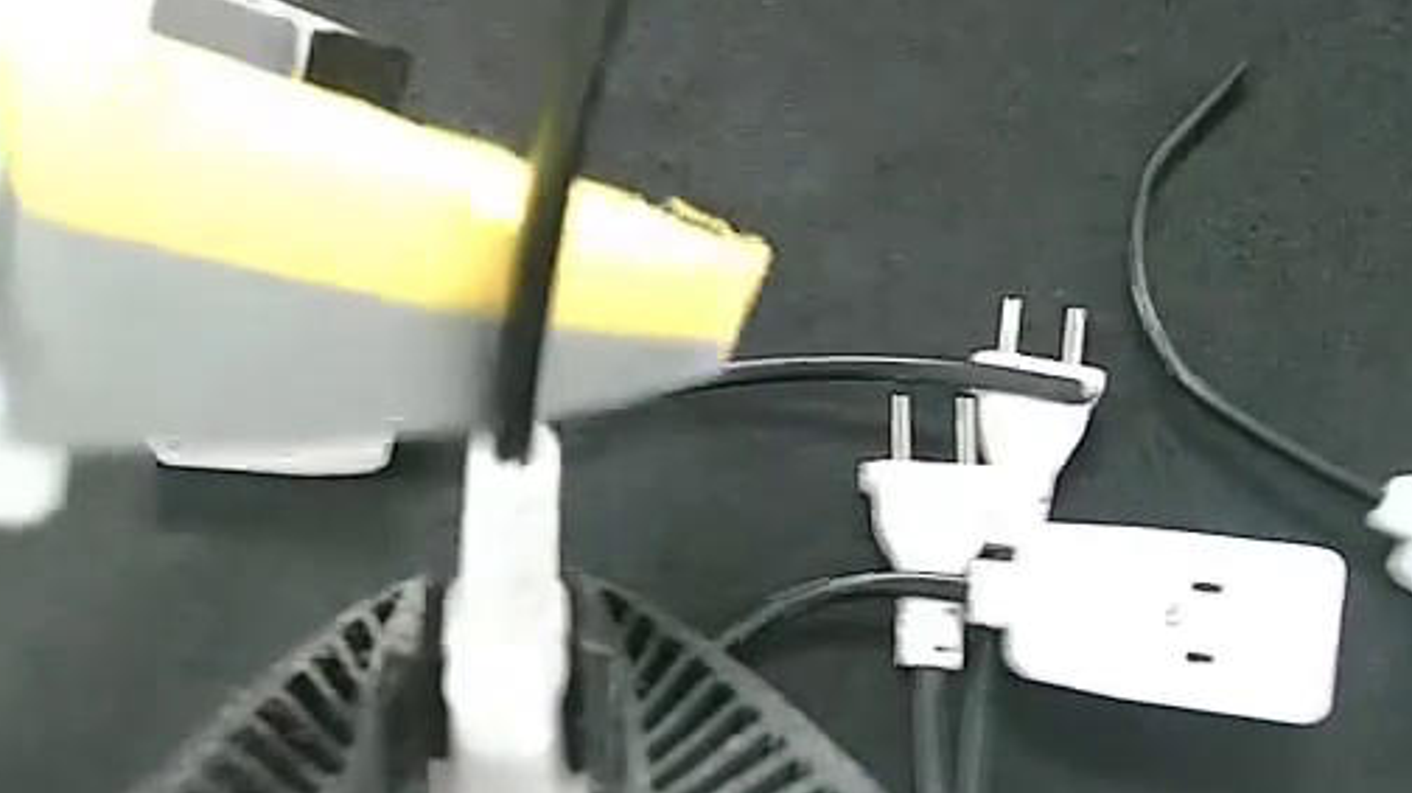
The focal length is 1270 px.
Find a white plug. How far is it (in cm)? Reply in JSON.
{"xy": [1194, 620], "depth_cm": 21.0}
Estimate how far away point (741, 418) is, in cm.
25.7
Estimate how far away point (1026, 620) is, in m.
0.217
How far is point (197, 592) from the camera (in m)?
0.251
